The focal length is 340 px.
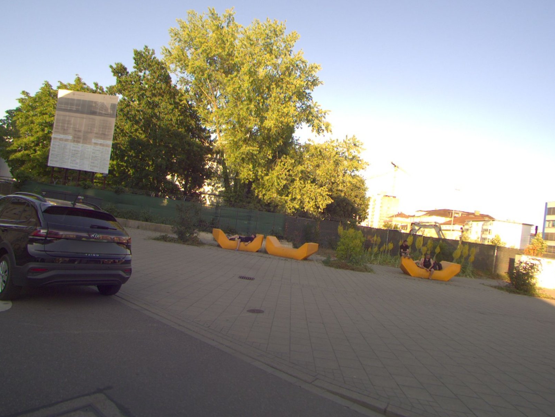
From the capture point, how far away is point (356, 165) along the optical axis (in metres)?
34.1

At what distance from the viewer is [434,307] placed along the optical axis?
32.1 ft

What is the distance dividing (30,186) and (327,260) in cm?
2286

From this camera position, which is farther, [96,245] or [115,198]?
[115,198]

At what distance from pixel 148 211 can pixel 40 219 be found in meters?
19.2

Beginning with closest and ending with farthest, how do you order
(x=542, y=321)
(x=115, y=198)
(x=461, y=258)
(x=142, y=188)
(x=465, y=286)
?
1. (x=542, y=321)
2. (x=465, y=286)
3. (x=461, y=258)
4. (x=115, y=198)
5. (x=142, y=188)

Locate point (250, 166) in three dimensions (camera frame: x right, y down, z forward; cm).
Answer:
(-264, -391, 3331)

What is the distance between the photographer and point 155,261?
1053 centimetres

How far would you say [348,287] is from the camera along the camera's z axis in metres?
11.1

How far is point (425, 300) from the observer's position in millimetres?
10923

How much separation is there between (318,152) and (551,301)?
22.7m

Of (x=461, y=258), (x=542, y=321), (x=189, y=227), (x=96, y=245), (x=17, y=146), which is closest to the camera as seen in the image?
(x=96, y=245)

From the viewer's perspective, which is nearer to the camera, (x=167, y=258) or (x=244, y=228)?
(x=167, y=258)

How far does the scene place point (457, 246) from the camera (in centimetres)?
2432

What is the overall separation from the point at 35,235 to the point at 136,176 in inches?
1189

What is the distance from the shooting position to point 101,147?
26853 millimetres

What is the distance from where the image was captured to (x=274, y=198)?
3664 cm

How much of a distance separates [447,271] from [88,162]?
85.9 feet

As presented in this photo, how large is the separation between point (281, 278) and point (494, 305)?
7.24m

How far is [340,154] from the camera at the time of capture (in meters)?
37.7

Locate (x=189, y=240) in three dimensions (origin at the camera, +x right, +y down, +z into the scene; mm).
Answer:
(-4713, 1645, 18214)

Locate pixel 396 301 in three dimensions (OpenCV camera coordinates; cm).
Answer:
(342, 257, 990)

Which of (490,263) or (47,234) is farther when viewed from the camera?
(490,263)
